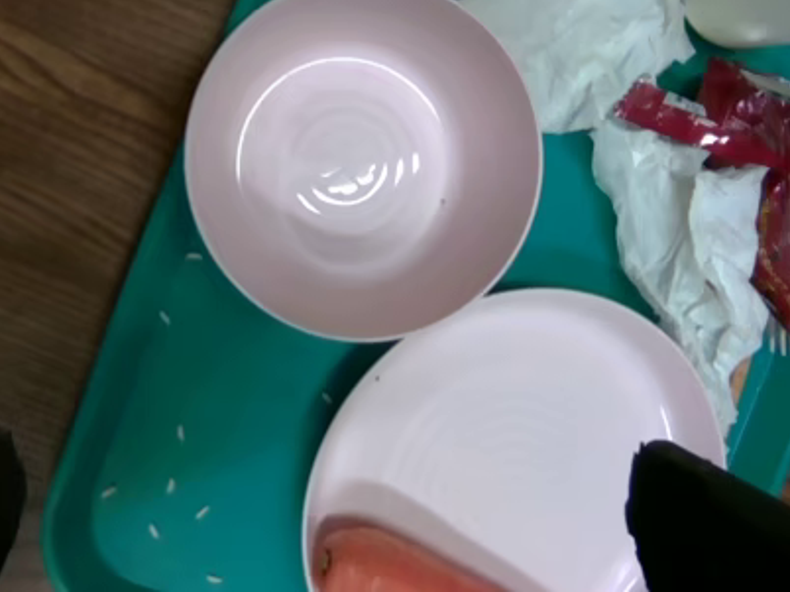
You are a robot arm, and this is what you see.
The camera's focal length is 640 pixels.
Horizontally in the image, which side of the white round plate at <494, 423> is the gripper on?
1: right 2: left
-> 2
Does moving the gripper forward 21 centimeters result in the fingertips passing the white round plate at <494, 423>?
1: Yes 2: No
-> 1
